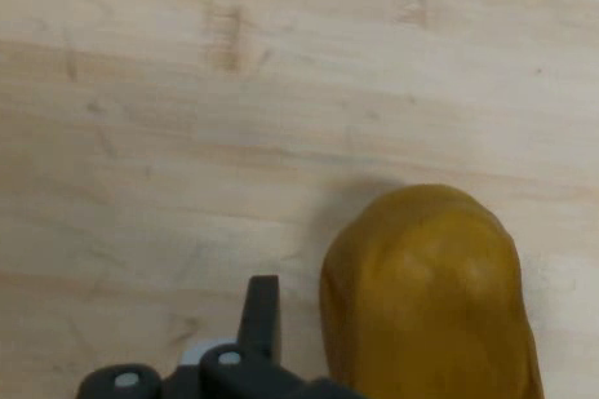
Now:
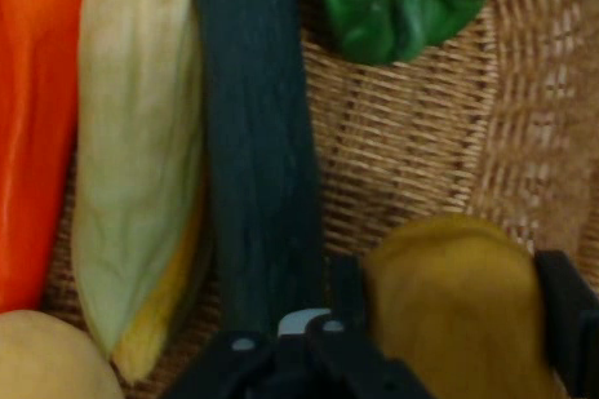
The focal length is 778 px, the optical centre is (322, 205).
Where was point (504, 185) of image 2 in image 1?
out of view
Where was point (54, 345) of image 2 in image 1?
out of view
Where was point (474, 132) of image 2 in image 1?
out of view
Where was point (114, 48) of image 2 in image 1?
out of view
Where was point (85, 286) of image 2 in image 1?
out of view
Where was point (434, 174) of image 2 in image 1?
out of view
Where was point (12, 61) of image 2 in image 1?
out of view
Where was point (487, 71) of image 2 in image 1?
out of view
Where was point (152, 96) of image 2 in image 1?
out of view
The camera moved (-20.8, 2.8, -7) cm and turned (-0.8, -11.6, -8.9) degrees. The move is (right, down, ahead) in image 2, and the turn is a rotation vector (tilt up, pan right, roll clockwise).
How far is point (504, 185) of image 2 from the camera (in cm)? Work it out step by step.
Match in image 1: out of view, so can't triangulate
Estimated depth ≈ 30.7 cm
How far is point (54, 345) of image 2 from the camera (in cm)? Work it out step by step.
Match in image 1: out of view, so can't triangulate
Estimated depth ≈ 24.7 cm
